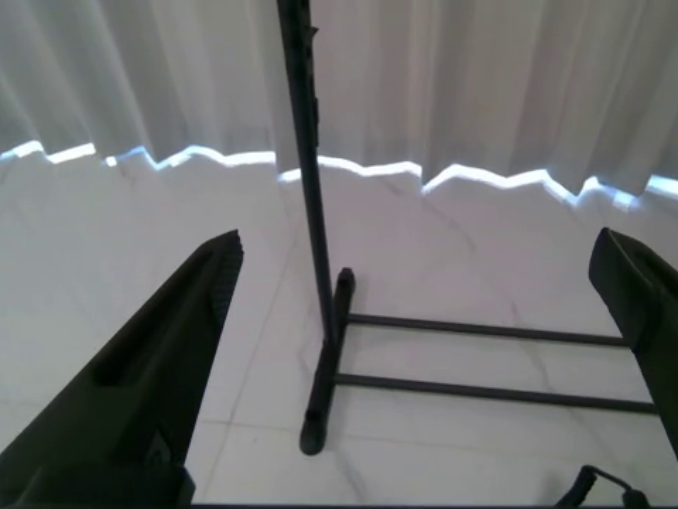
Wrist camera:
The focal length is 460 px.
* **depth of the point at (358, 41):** 1132 mm.
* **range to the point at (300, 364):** 902 mm.
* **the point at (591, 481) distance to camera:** 671 mm.
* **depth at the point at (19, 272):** 1114 mm.
